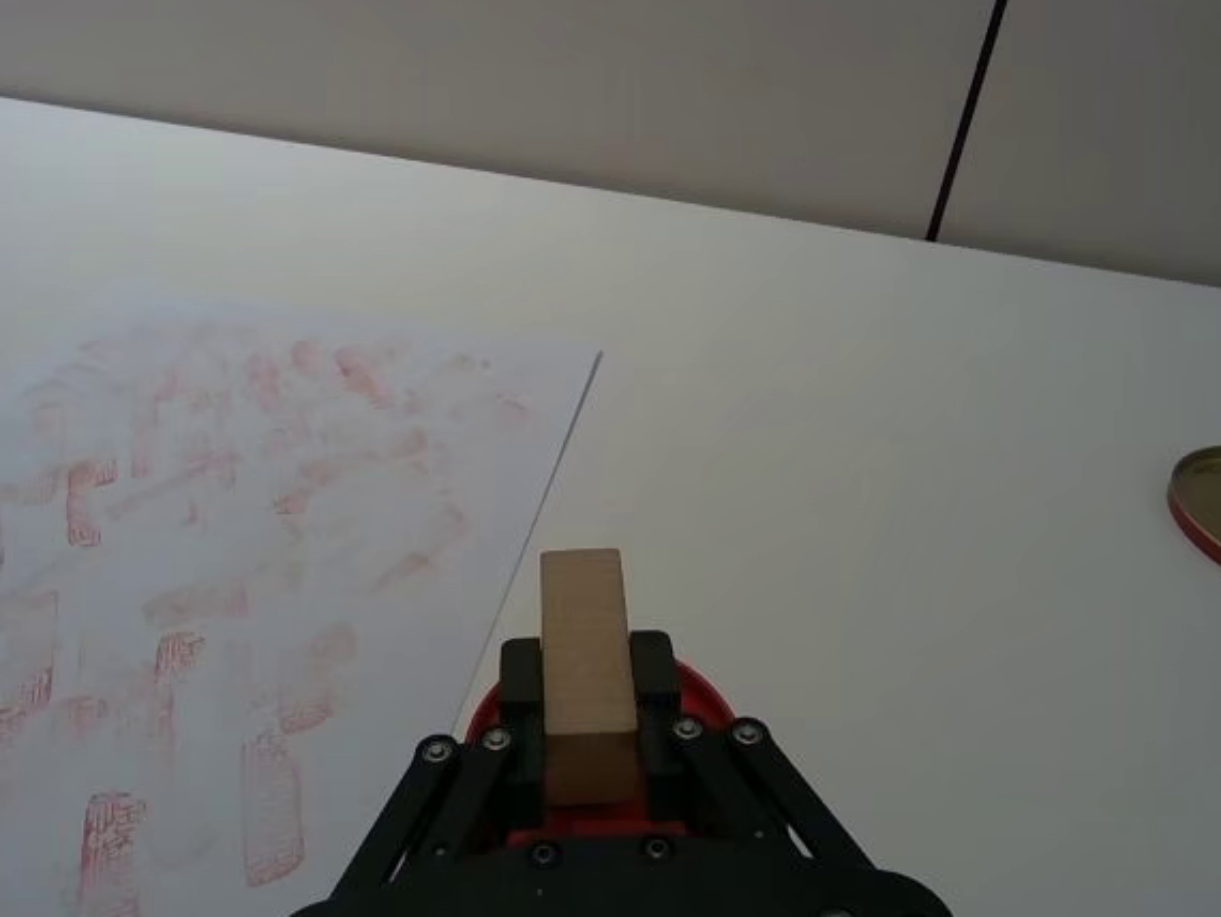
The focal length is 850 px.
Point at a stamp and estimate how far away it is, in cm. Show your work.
Position in the image: (588, 637)
Edges: (587, 549), (594, 806)
Size in pixels = √((594 − 587)² + (806 − 549)²) = 257 px
Actual size ≈ 4.9 cm
Distance = focal length × actual size / size in pixels = 850 × 4.9 / 257 = 16.2 cm
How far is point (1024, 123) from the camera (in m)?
0.395
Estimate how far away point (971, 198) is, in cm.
42.1
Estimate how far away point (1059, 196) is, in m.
0.408
